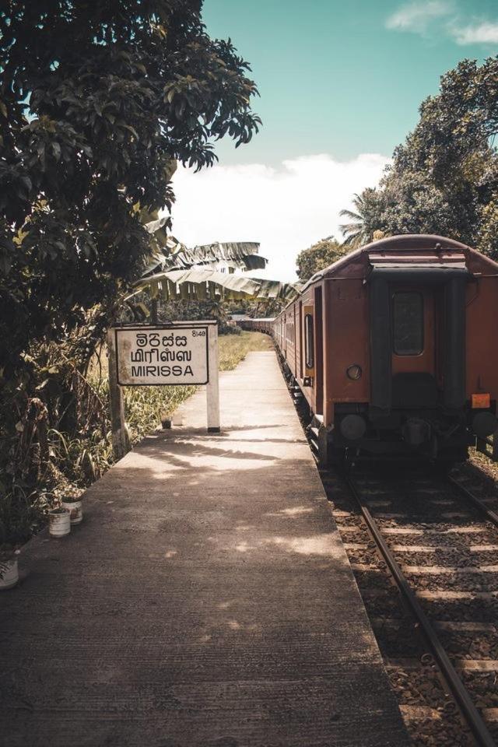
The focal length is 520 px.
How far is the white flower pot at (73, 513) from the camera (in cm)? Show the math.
Edge pixels: (72, 501), (72, 525)
Real size ≈ 22.9 cm
Size in the image = 525 − 501 = 24 px
Distance = focal length × real size ÷ size in the image = 520 × 22.9 ÷ 24 = 496.2 cm
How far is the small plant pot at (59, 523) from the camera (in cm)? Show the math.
Edge pixels: (59, 508), (59, 538)
Real size ≈ 27.1 cm
Size in the image = 538 − 508 = 30 px
Distance = focal length × real size ÷ size in the image = 520 × 27.1 ÷ 30 = 469.7 cm
